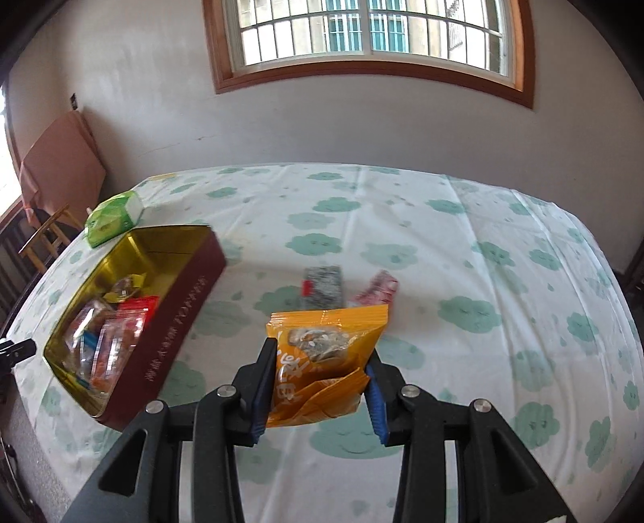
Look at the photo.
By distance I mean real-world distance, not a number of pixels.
What's the as-the-crow-flies distance from the spot at pixel <457, 413> to the spot at pixel <327, 376>?
Answer: Approximately 0.052 m
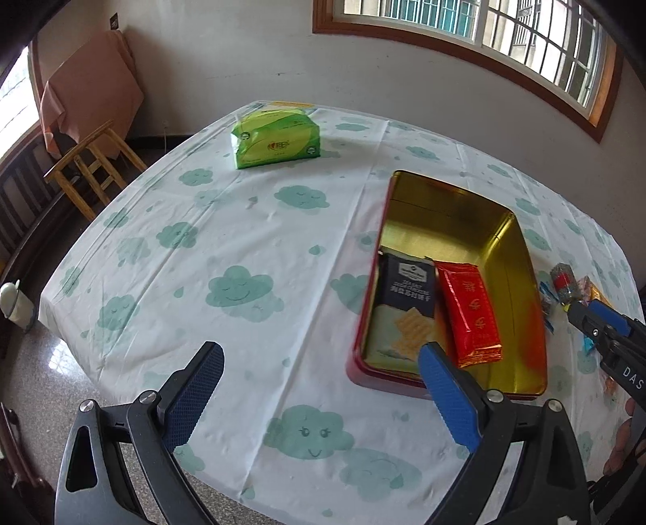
What's the as-the-crow-flies distance from the spot at pixel <183, 285> to the spot at pixel <410, 116>?
Answer: Approximately 1.204 m
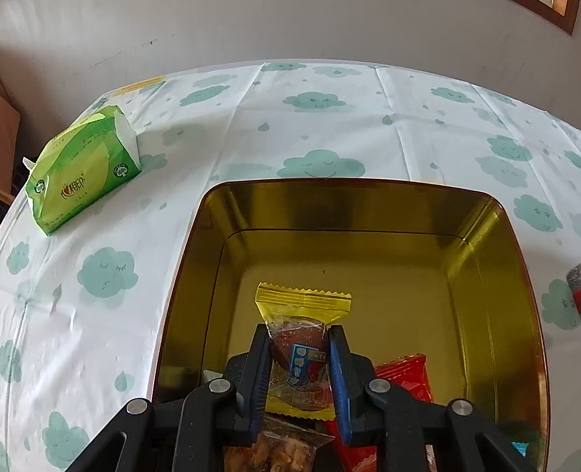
What's the as-the-crow-flies distance from the spot at pixel <420, 121> to the spot at pixel <155, 191>?
Answer: Approximately 0.276 m
